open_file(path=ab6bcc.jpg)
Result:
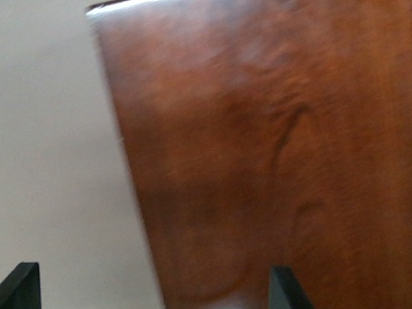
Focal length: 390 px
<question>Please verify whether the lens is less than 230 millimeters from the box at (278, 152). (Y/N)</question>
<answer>N</answer>
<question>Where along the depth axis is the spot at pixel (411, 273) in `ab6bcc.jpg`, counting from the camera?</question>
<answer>385 millimeters</answer>
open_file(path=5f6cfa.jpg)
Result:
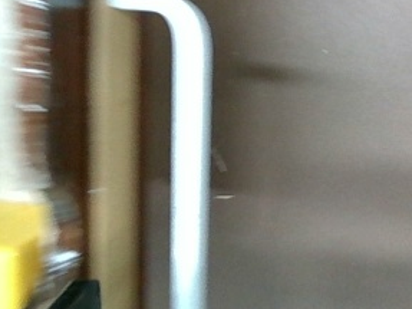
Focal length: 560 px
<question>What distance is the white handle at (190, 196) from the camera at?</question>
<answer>202 millimeters</answer>
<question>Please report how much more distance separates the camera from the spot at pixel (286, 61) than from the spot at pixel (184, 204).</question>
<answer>128 millimeters</answer>
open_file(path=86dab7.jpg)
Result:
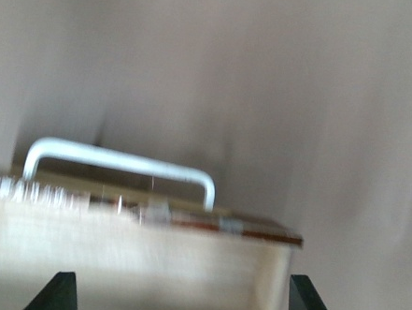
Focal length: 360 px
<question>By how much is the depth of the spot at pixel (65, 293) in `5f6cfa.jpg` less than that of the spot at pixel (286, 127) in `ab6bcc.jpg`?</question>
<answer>181 millimeters</answer>
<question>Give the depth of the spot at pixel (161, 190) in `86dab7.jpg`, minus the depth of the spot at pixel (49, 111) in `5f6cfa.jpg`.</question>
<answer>307 millimeters</answer>
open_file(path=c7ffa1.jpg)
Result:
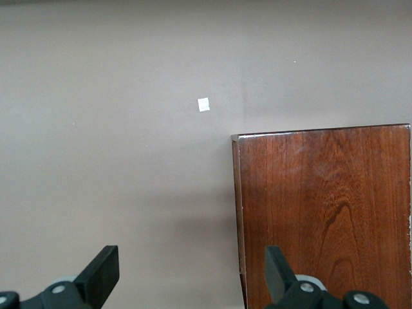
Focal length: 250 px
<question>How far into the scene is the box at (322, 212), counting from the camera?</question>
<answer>380 millimeters</answer>
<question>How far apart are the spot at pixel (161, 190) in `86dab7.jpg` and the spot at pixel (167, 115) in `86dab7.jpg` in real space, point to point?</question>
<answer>99 millimeters</answer>
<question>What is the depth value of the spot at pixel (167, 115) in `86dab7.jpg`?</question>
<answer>476 millimeters</answer>
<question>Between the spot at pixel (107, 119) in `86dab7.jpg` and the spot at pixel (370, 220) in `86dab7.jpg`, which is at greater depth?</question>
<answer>The spot at pixel (370, 220) in `86dab7.jpg`</answer>
